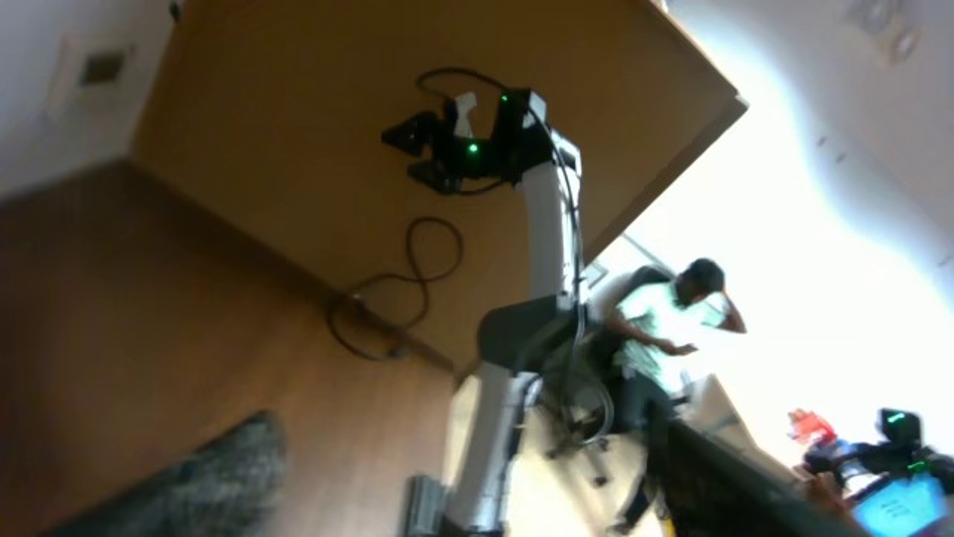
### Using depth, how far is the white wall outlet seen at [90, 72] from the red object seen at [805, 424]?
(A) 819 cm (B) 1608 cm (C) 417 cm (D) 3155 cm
(C)

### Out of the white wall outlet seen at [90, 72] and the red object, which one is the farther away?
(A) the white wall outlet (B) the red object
(B)

